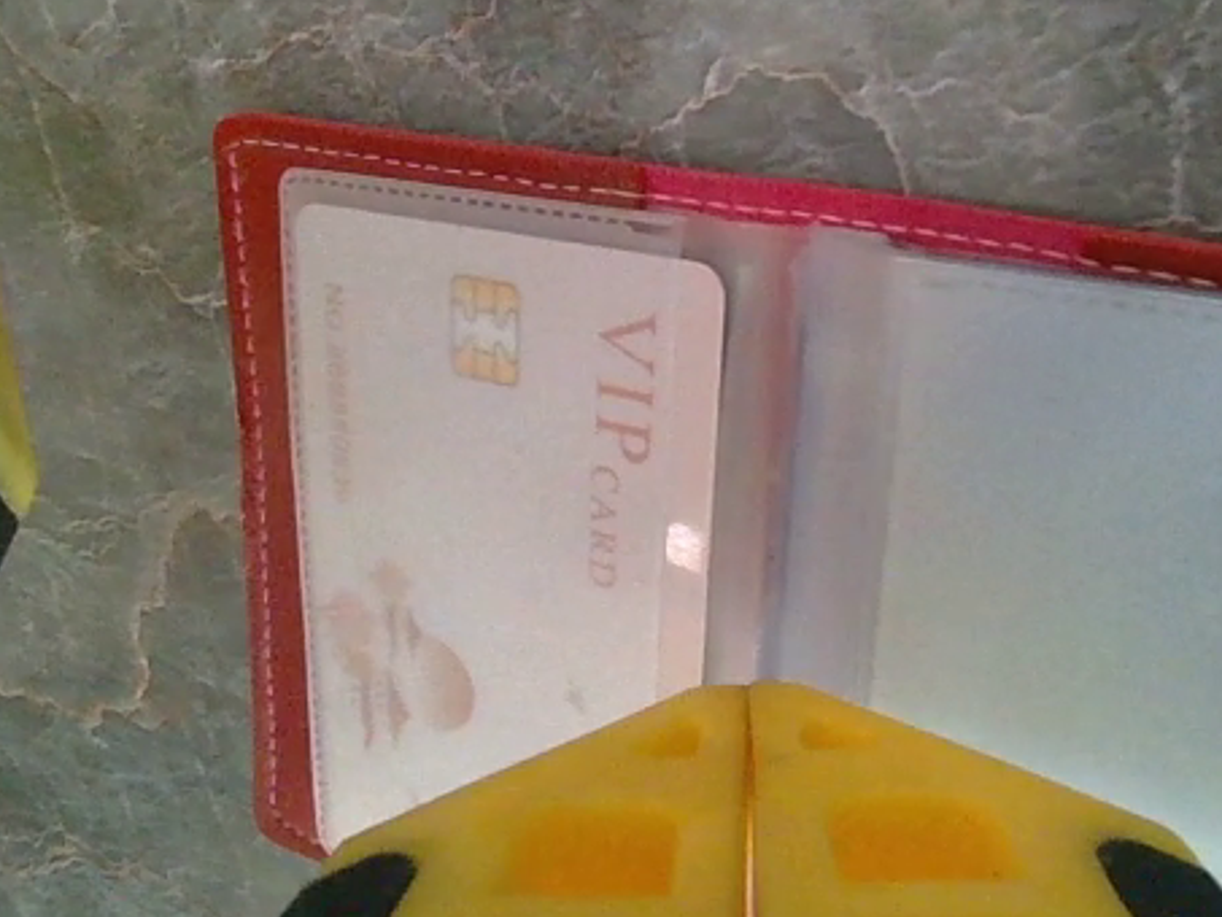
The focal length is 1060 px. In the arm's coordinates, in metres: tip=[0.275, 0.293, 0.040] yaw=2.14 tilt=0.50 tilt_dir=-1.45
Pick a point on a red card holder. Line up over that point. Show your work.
Red card holder: at (260, 149)
Where the gripper would land: (837, 615)
Offset right in the image ~ -0.076 m
Offset up in the image ~ 0.046 m
Image right, in the arm's axes = (cos(yaw), sin(yaw)) = (cos(2.14), sin(2.14)) = (-0.539, 0.842)
Image up, in the arm's axes = (-sin(yaw), cos(yaw)) = (-0.842, -0.539)
Move = offset right * image right + offset up * image up = -0.076 * (-0.539, 0.842) + 0.046 * (-0.842, -0.539) = (0.002, -0.089) m
Goal = tip + move = (0.275, 0.293) + (0.002, -0.089) = (0.277, 0.204) m
Length of the move = sqrt(0.002**2 + (-0.089)**2) = 0.089 m
Lined up already (within 0.02 m)? 0.089 >= 0.02, so no
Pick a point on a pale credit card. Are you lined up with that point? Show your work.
Pale credit card: at (505, 395)
Where the gripper would land: (837, 615)
Offset right in the image ~ -0.041 m
Offset up in the image ~ 0.019 m
Image right, in the arm's axes = (cos(yaw), sin(yaw)) = (cos(2.14), sin(2.14)) = (-0.539, 0.842)
Image up, in the arm's axes = (-sin(yaw), cos(yaw)) = (-0.842, -0.539)
Move = offset right * image right + offset up * image up = -0.041 * (-0.539, 0.842) + 0.019 * (-0.842, -0.539) = (0.006, -0.045) m
Goal = tip + move = (0.275, 0.293) + (0.006, -0.045) = (0.281, 0.248) m
Length of the move = sqrt(0.006**2 + (-0.045)**2) = 0.045 m
Lined up (within 0.02 m)? 0.045 >= 0.02, so no
